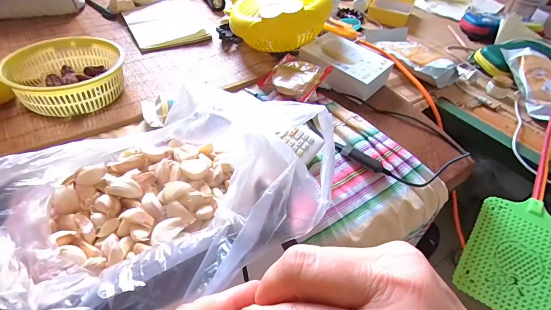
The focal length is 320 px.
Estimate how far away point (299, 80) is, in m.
0.505
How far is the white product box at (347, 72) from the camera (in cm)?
54.7
